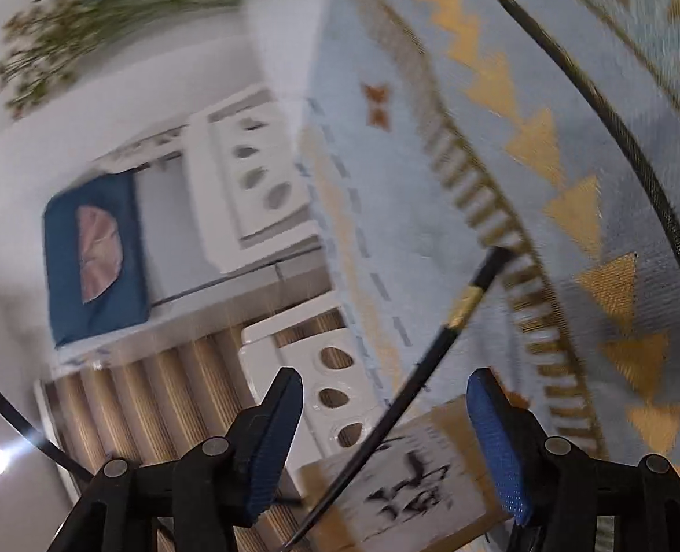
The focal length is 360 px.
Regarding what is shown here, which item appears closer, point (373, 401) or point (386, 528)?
point (386, 528)

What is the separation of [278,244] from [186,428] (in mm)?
1331

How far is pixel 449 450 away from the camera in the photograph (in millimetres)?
169

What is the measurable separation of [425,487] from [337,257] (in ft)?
0.93

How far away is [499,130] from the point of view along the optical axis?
0.385ft

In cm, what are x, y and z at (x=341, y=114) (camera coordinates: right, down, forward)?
(-0.1, -13.4, 27.5)

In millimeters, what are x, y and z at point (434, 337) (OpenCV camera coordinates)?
(63, 41, 228)

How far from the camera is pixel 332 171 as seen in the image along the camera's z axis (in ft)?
1.11

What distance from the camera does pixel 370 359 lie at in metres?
0.39

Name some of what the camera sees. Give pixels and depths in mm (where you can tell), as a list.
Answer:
- paper-labelled box (410, 501): 151 mm
- patterned cloth (607, 108): 70 mm
- black chopstick (451, 322)

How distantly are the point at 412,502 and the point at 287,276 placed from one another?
931 mm

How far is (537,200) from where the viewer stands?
111 millimetres

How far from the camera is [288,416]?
0.10 meters

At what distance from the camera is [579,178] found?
9.0 centimetres

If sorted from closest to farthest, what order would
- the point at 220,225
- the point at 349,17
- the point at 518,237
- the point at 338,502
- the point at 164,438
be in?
1. the point at 518,237
2. the point at 338,502
3. the point at 349,17
4. the point at 220,225
5. the point at 164,438

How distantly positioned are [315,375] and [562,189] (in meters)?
0.49

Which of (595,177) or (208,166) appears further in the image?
(208,166)

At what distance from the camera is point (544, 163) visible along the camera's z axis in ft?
0.34
